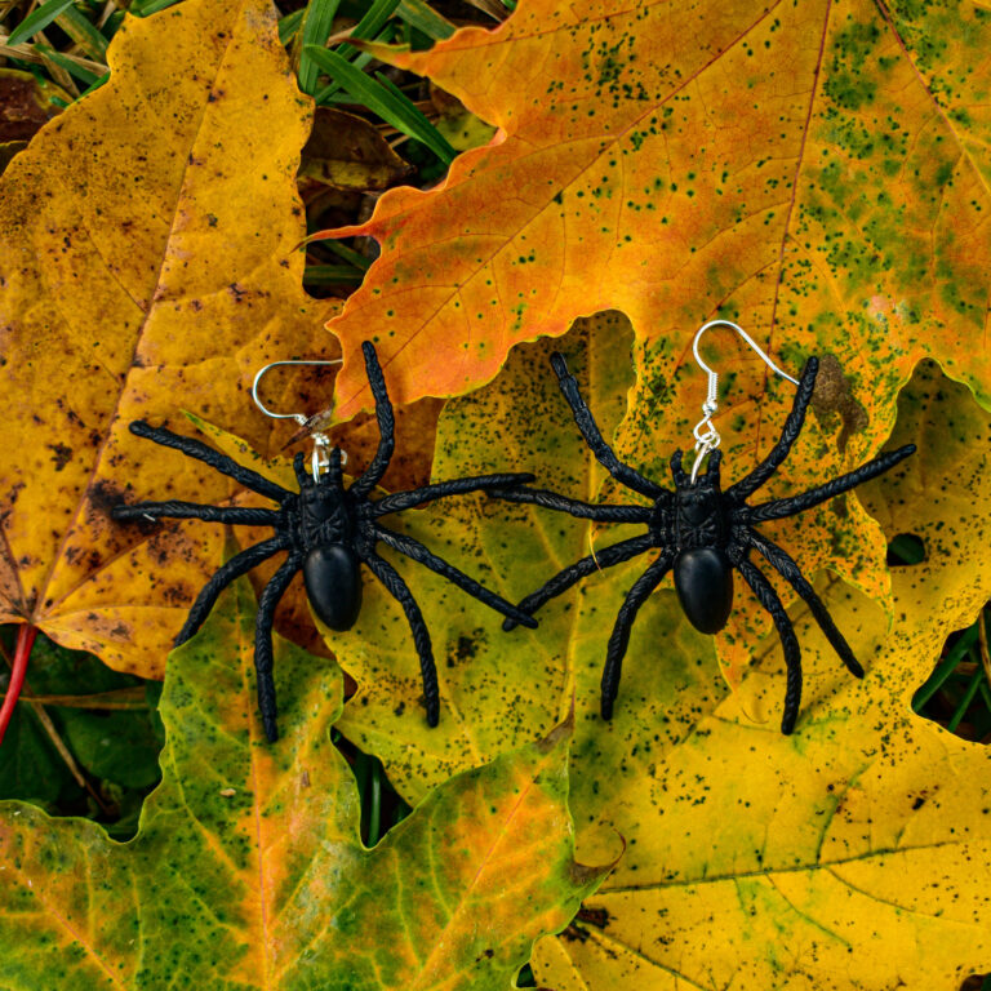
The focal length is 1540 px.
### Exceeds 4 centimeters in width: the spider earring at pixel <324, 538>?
Yes

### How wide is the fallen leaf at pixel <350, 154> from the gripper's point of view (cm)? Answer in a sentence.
Edge to edge, the fallen leaf at pixel <350, 154> spans 1.0 centimeters.

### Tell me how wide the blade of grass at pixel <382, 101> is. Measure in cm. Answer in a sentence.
From the image, the width of the blade of grass at pixel <382, 101> is estimated at 0.4 centimeters.

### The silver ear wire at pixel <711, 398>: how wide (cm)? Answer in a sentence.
To grasp the silver ear wire at pixel <711, 398>, the gripper must open about 1.1 centimeters.

